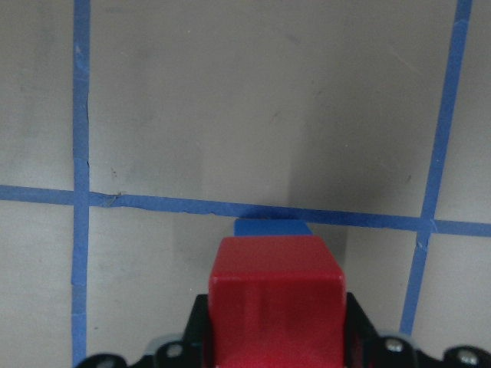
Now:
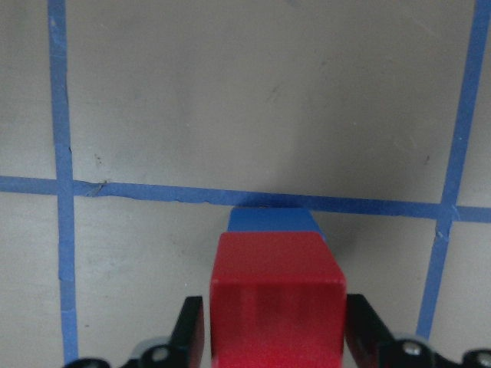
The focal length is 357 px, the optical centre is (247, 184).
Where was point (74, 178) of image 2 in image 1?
[91, 189]
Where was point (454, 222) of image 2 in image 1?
[432, 234]
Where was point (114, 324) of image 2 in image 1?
[122, 327]
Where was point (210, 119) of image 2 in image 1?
[218, 139]
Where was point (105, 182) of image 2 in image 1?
[119, 194]
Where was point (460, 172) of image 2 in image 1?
[437, 190]
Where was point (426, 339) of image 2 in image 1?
[408, 337]
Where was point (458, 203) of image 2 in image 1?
[435, 217]
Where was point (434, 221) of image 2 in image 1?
[415, 233]
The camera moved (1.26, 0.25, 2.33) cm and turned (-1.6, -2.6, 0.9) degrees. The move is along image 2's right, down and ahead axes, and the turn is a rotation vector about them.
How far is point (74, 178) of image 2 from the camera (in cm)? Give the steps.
In image 1: (91, 189)
Lens distortion: small
Without the rotation = (91, 189) rotated by (1.6, 2.6, -0.9) degrees = (110, 181)
Shift in x = 110 − 74 = 36 px
Pixels from centre = 110 − 247 = -137 px
Depth = (focal length × move right − pixels from centre × move ahead) ÷ shift = (357 × 1.26 − (-137) × 2.33) ÷ 36 = (449.82 − (-319.21)) ÷ 36 = 769.03 ÷ 36 = 21.4 cm
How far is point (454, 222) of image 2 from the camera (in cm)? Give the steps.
In image 1: (432, 234)
Lens distortion: small
Without the rotation = (432, 234) rotated by (1.6, 2.6, -0.9) degrees = (453, 222)
Shift in x = 453 − 454 = -1 px, too small to triangulate
Depth by eye ≈ 22.4 cm
